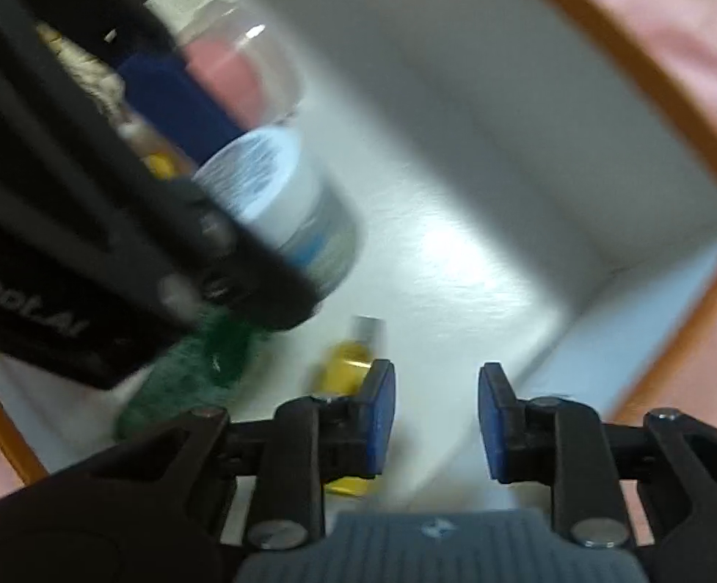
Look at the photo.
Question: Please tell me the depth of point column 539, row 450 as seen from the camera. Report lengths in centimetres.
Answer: 9.1 centimetres

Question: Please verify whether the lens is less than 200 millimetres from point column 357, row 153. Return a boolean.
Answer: False

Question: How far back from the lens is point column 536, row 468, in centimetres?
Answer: 9.2 centimetres

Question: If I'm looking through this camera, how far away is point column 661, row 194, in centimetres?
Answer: 19.8 centimetres

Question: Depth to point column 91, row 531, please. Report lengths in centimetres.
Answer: 5.8 centimetres

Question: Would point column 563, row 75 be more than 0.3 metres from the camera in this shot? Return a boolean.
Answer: False

